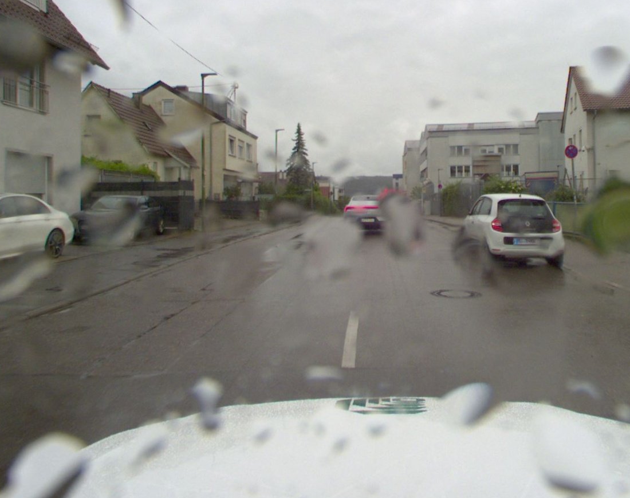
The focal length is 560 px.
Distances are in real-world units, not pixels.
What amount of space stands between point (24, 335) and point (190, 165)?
2823 centimetres

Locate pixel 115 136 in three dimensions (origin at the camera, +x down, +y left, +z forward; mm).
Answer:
(-6238, 10786, 31393)

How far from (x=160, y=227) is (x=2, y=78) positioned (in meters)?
6.77

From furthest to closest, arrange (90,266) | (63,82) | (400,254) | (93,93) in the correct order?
(93,93) → (63,82) → (400,254) → (90,266)

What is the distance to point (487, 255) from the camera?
11.4 metres

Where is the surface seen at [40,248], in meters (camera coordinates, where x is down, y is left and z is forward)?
(-0.09, 5.82, 12.72)

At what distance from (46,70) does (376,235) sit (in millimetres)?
12085

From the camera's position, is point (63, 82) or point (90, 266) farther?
point (63, 82)

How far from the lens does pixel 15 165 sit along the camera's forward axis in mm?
17040

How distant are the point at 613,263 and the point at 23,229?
39.9 ft

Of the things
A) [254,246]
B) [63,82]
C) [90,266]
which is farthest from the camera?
[63,82]

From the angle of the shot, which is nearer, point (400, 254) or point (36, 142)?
point (400, 254)

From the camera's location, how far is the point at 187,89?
42.1 metres

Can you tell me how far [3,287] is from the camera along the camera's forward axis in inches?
385

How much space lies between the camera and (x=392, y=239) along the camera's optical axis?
1803 centimetres

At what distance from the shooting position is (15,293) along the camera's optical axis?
925cm

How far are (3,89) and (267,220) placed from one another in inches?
797

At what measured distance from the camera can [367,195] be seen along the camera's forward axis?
69.7ft

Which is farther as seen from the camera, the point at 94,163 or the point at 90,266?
the point at 94,163

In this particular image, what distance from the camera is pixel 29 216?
12296mm

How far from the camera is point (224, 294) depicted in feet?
28.5

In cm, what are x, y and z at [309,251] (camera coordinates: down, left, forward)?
(0, 7, 1445)

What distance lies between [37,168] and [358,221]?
1054 centimetres
